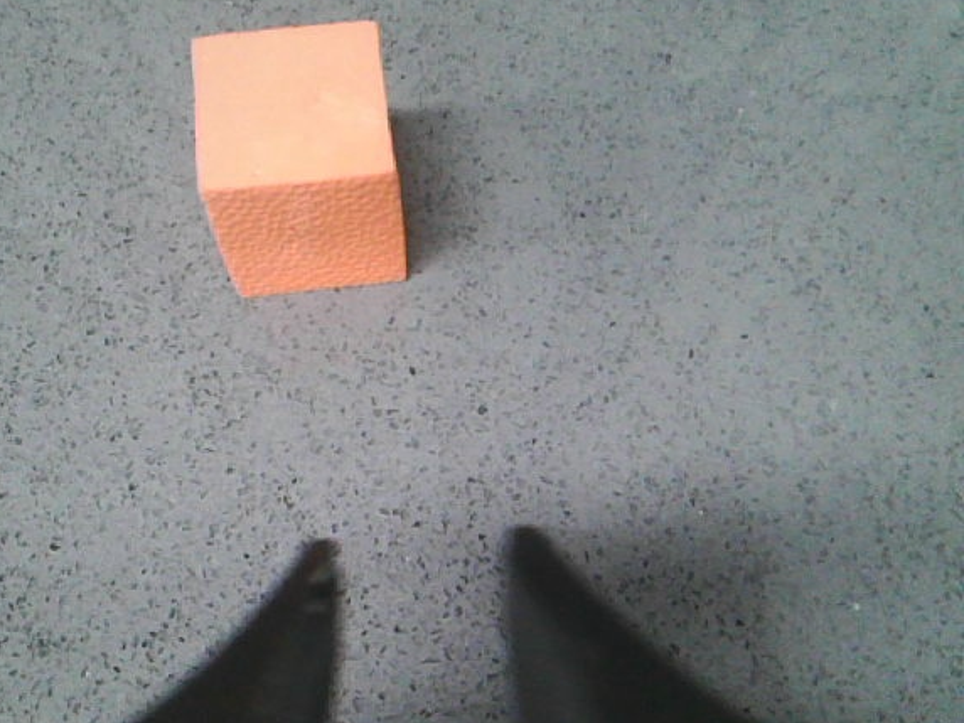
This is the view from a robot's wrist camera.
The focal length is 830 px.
How far should I advance the hand so its fingertips are level with the orange block? Use a full sentence.
Answer:
Depth-wise, along the approach, the orange block lies in front of the fingers by 152 mm.
If the end effector should aim straight at the orange block, what in-plane move is needed? Use a full sentence.
Answer:
The lateral and vertical move bringing the gripper in line with the orange block is 40 mm to the left and 44 mm up.
